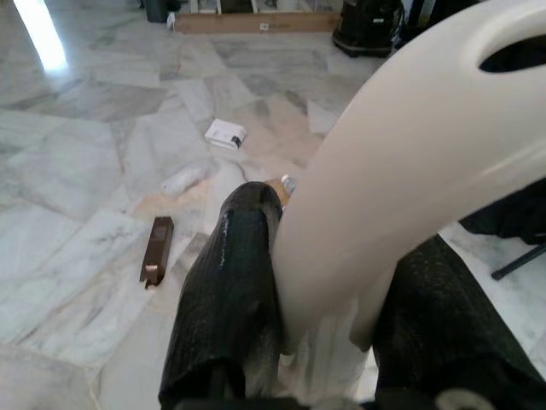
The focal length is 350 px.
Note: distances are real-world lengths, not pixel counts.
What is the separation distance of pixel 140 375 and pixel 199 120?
953 millimetres

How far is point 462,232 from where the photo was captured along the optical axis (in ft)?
3.429

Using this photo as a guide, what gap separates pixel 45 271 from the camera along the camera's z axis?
0.884m

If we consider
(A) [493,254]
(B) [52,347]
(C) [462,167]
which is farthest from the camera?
(A) [493,254]

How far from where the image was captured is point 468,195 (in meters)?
0.068

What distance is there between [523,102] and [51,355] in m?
0.935

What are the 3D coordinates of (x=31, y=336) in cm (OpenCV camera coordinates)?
(-54.0, 30.7, 77.3)

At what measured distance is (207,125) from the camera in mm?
1368

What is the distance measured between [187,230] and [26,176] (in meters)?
0.590

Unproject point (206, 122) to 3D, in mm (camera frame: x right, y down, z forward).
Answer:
(-269, -310, 1386)

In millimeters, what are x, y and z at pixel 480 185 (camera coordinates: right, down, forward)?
(40, -3, 67)

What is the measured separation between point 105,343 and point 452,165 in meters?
0.878

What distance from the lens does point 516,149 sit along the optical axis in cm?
6.2

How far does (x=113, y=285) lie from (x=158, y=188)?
35.4cm

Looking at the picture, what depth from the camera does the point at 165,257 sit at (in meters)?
0.909

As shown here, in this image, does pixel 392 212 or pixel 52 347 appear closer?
pixel 392 212

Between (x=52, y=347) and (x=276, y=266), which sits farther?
(x=52, y=347)

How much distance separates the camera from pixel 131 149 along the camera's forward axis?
1239mm

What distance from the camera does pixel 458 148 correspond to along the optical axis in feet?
0.212

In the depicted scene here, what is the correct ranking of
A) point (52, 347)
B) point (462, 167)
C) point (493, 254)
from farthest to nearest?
point (493, 254), point (52, 347), point (462, 167)

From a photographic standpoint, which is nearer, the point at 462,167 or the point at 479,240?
the point at 462,167

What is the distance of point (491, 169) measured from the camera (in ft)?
0.211

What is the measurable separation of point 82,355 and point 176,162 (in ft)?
2.155
